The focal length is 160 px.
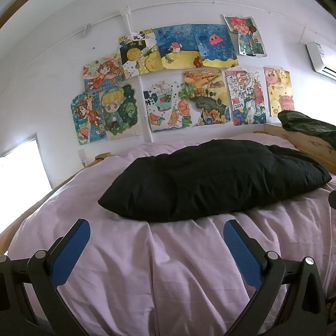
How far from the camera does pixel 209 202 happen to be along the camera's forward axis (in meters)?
0.238

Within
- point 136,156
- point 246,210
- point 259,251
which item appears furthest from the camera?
point 136,156

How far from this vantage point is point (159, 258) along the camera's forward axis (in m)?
0.187

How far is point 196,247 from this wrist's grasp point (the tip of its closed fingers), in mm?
115

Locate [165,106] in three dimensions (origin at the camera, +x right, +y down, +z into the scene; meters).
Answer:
(-0.009, -0.374, 0.904)

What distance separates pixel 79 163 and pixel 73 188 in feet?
2.478

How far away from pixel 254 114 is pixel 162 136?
2.085 ft

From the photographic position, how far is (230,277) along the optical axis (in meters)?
0.156

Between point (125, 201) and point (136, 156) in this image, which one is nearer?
point (125, 201)

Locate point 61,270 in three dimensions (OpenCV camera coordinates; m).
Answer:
(-0.056, 0.054, 0.056)

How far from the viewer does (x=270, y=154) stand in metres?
0.265

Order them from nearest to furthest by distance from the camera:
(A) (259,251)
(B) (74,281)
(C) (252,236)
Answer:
(A) (259,251) < (B) (74,281) < (C) (252,236)

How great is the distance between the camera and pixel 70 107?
901mm

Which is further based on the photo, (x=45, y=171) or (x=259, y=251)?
(x=45, y=171)

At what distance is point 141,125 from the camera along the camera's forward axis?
0.943 m

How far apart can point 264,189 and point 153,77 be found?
0.882m

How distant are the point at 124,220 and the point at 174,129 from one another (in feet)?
2.545

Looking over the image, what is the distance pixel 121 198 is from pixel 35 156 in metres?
1.347

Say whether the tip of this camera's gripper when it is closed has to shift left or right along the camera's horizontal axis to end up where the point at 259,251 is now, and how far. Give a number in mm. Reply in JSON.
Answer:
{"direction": "right", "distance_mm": 64}

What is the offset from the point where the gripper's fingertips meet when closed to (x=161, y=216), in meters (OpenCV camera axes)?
(0.001, 0.037, 0.113)

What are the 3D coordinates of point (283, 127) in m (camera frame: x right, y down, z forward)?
(0.618, -0.221, 0.662)

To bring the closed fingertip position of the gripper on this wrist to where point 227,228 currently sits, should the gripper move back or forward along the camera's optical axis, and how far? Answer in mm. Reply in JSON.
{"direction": "back", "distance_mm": 20}

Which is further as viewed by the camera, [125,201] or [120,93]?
[120,93]

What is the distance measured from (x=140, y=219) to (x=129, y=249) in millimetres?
60

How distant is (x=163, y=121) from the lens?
93.2 centimetres

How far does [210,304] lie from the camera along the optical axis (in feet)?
0.434

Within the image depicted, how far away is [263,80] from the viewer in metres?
0.810
